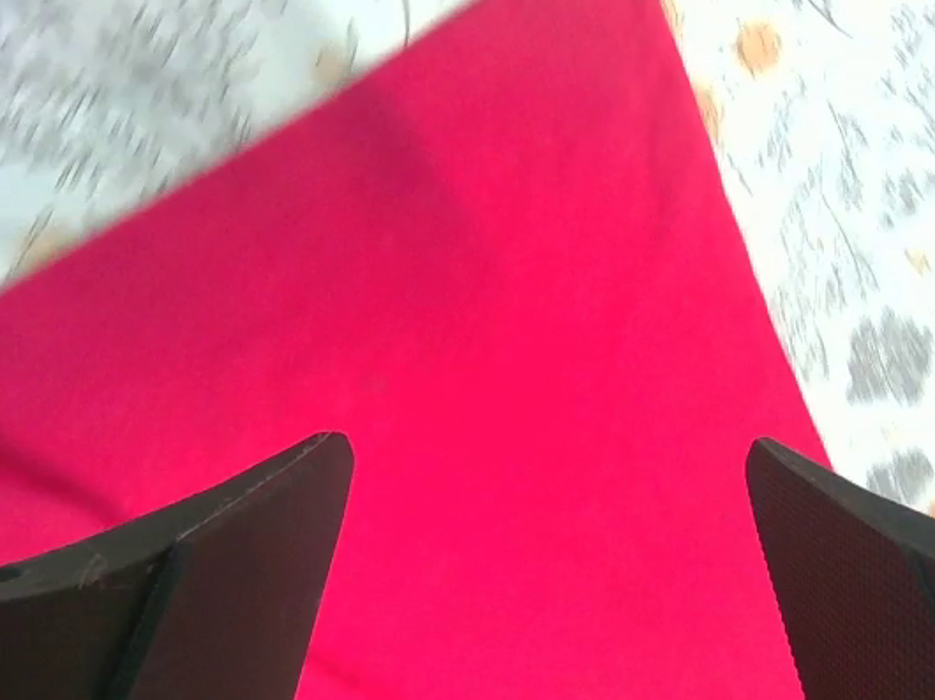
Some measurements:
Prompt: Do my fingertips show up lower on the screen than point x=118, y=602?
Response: No.

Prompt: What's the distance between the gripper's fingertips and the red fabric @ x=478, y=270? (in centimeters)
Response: Estimated at 11.7 centimetres.

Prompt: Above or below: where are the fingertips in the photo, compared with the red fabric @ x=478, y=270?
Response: The fingertips appear below the red fabric @ x=478, y=270 in the photo.

